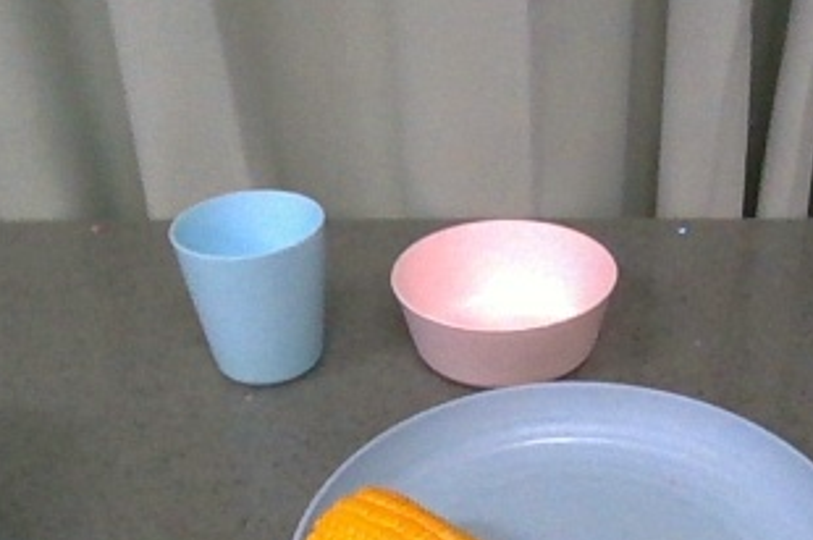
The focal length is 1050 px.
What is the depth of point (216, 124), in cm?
68.6
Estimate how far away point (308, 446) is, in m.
0.518
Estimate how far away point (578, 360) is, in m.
0.556
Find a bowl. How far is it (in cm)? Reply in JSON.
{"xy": [504, 297], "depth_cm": 61.4}
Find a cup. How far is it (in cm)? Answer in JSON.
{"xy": [255, 276], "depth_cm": 51.3}
